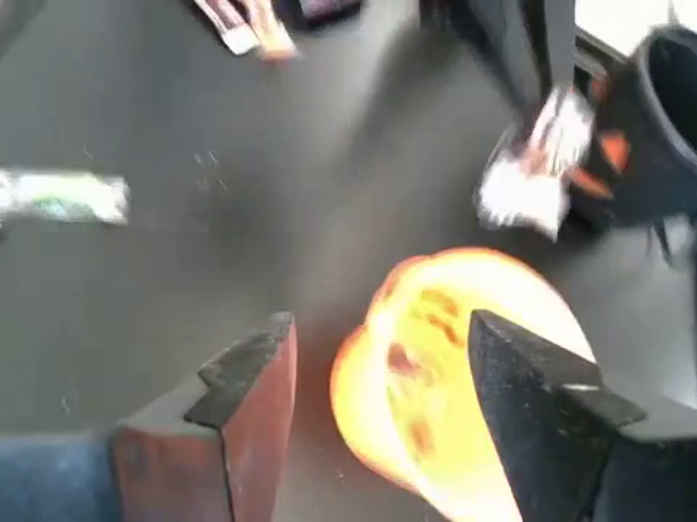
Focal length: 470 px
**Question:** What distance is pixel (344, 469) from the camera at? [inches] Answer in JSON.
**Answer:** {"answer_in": 12.8}

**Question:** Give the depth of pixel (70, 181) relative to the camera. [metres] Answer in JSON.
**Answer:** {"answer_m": 0.314}

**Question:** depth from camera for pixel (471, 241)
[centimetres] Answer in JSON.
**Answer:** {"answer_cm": 43.3}

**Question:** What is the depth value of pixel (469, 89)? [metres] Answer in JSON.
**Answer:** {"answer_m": 0.499}

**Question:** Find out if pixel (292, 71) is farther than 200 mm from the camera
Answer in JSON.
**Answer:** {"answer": true}

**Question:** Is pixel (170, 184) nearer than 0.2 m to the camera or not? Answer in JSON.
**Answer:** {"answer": false}

